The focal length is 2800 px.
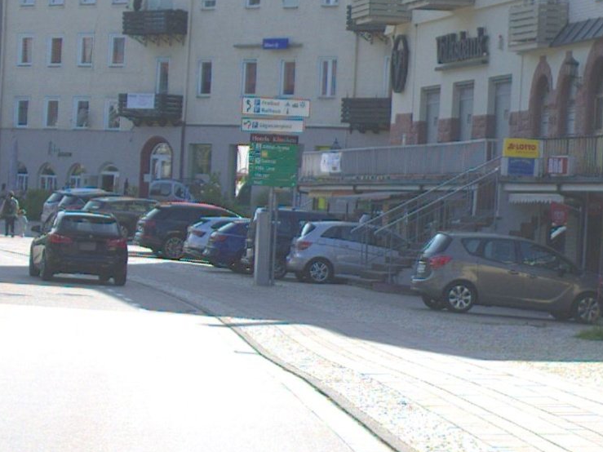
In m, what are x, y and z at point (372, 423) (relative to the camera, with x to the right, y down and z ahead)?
(0.56, 1.56, 22.14)

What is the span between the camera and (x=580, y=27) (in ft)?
230

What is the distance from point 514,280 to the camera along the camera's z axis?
2142 inches

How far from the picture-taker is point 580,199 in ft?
198

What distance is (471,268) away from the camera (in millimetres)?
54227

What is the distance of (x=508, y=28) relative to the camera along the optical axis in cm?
7718

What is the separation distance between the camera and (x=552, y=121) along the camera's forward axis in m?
72.4

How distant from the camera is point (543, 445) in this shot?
20259 mm

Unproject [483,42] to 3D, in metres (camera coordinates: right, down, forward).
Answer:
(5.18, -5.19, 79.75)

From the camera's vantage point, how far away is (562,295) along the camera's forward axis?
54.6 m

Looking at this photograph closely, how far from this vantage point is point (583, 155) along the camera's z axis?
60.2 m
